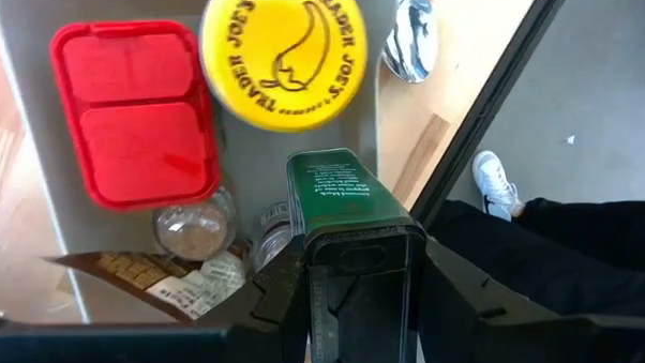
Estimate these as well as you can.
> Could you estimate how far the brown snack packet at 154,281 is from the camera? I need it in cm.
Approximately 14.0 cm
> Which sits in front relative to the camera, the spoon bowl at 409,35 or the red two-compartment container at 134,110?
The red two-compartment container
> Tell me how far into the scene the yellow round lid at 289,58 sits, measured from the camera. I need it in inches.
Approximately 4.0 in
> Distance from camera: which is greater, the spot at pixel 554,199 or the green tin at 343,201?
The spot at pixel 554,199
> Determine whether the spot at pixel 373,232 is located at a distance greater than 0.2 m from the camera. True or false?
False
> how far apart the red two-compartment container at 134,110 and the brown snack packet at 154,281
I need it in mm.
Approximately 68 mm
